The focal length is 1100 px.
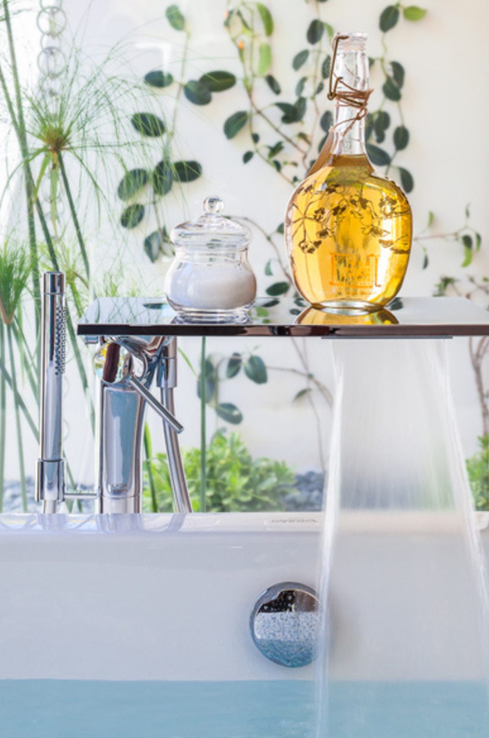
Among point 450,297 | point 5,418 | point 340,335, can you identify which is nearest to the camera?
point 340,335

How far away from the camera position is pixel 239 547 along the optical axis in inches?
60.1

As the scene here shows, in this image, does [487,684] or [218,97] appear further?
[218,97]

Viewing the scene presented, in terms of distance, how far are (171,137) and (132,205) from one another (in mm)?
167

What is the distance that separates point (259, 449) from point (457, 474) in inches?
34.4

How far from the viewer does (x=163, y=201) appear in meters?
2.31

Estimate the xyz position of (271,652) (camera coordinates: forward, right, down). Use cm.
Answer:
(149, 4, 39)

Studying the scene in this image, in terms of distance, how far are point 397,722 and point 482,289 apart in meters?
1.16

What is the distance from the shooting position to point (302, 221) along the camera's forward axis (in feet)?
4.95

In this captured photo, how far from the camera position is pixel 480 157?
231 cm

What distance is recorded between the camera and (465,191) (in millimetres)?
2320

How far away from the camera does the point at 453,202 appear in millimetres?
2326

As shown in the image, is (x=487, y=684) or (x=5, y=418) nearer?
(x=487, y=684)

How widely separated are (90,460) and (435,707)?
112cm

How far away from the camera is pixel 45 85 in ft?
7.41

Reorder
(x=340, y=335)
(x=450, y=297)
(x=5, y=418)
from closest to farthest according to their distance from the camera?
(x=340, y=335) < (x=450, y=297) < (x=5, y=418)

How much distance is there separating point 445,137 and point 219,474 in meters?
0.86

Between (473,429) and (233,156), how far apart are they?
30.8 inches

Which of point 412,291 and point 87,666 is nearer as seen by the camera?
point 87,666

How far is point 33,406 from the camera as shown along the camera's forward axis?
2301mm

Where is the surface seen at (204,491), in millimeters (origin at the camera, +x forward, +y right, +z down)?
(2311, -83, 258)

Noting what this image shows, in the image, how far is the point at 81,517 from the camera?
5.30 feet

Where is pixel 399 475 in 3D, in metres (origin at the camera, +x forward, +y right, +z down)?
(1.54, 0.22, 0.15)
